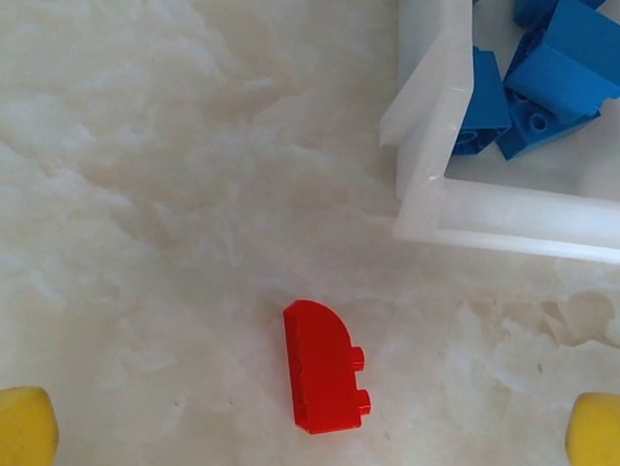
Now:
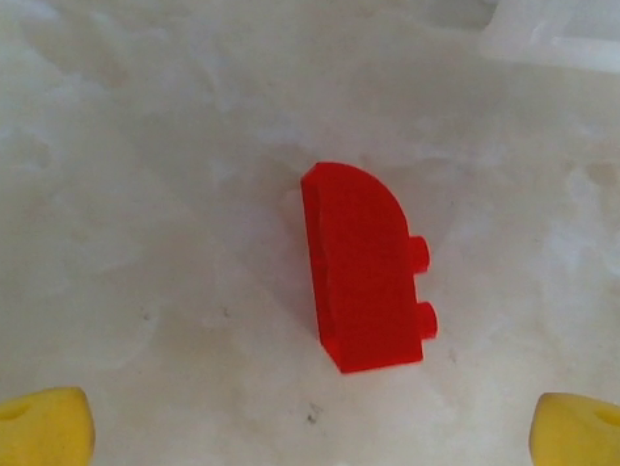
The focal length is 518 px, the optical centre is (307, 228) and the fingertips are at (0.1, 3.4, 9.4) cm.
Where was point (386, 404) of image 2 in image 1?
out of view
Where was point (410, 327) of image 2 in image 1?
[353, 405]
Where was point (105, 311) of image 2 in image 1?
[149, 399]
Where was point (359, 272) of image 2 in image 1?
[320, 368]
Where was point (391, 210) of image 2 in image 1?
[340, 330]
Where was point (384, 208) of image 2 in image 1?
[336, 329]
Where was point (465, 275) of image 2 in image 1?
[393, 376]
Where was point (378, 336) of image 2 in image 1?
[332, 410]
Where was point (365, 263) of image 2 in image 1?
[324, 362]
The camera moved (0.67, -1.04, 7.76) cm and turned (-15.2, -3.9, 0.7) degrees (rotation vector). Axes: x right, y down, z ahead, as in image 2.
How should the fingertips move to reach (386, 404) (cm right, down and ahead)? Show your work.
In image 1: out of view, so can't triangulate
Depth ≈ 14.7 cm
Right of the camera = (x - centre x) · depth / focal length = (386 - 307) · 14.7 / 518 = 2.2 cm
Down from the camera = (y - centre y) · depth / focal length = (404 - 228) · 14.7 / 518 = 5.0 cm
Offset = (right, down, depth) - fingertips = (2.2, 5.0, 14.7) - (0.1, 3.4, 9.4) = (2.1, 1.6, 5.3) cm
Between the fingers? no
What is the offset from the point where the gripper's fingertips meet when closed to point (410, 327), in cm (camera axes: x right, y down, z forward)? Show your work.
In image 1: (353, 405)
Lens distortion: small
With the camera's turn undone = (353, 405) rotated by (15.2, 3.9, -0.7) degrees = (387, 261)
Parallax in y = 261 - 327 = -66 px
Pixels from centre = 261 - 228 = 33 px
Depth = (focal length · move down - pixels from centre · move ahead) / parallax = (518 · (-1.04) - 33 · 7.76) / (-66) = (-538.72 - 256.08) / (-66) = -794.8 / (-66) = 12.0 cm
Right of the camera = (x - centre x) · depth / focal length = (410 - 307) · 12.0 / 518 = 2.4 cm
Down from the camera = (y - centre y) · depth / focal length = (327 - 228) · 12.0 / 518 = 2.3 cm
Offset = (right, down, depth) - fingertips = (2.4, 2.3, 12.0) - (0.1, 3.4, 9.4) = (2.3, -1.1, 2.6) cm
Between the fingers? no
